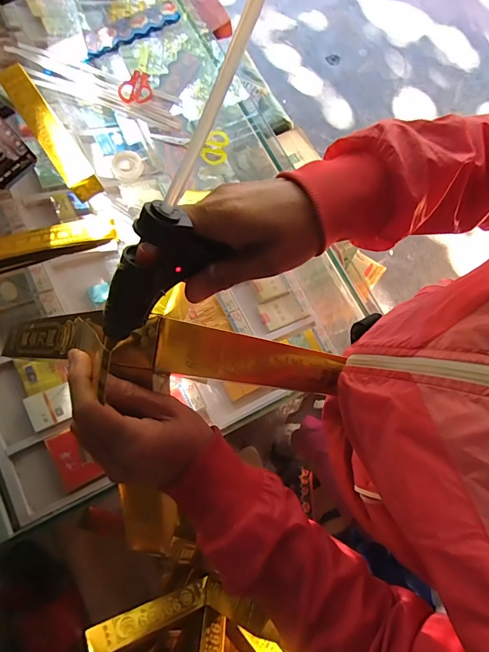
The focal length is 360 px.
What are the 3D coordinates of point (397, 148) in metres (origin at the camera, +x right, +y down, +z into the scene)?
(0.102, -0.116, 0.245)

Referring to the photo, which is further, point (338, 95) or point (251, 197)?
point (338, 95)

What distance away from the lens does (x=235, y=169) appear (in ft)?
2.596

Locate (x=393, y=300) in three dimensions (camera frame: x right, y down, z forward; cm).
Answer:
(56.8, -9.0, 137.4)

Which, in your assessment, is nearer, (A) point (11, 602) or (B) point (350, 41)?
(A) point (11, 602)

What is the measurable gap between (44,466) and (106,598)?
0.378m

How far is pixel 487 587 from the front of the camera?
158 millimetres

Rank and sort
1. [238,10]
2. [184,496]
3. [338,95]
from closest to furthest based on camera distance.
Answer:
[184,496], [338,95], [238,10]

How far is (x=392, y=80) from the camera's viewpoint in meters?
1.508

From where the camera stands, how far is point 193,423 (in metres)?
0.280

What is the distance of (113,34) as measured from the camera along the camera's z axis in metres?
0.637

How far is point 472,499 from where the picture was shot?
18.0 cm

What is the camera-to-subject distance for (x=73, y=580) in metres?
0.677

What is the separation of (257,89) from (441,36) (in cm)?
117.9

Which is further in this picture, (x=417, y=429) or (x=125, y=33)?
(x=125, y=33)

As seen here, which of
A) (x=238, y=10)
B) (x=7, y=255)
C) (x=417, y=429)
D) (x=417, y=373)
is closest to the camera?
(x=417, y=429)

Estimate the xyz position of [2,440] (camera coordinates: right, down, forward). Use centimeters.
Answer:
(-34.0, 16.4, 50.8)

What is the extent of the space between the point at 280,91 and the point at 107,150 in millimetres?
1060

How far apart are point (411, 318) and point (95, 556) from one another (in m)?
0.805

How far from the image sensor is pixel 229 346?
12.40 inches

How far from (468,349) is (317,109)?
1.560 m

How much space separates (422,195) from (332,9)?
6.026 feet

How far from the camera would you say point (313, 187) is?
0.787ft
